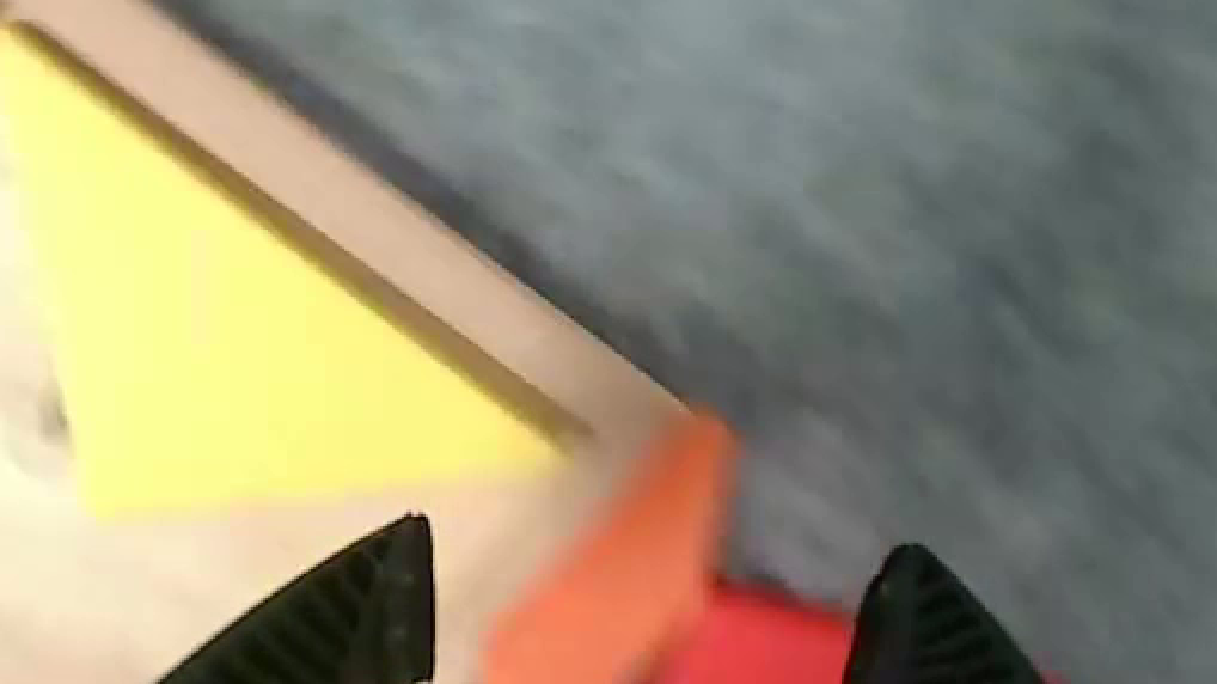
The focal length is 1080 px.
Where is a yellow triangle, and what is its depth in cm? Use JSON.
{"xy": [223, 371], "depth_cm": 15.3}
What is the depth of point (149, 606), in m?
0.17
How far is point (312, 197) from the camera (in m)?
0.15
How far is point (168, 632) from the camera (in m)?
0.18
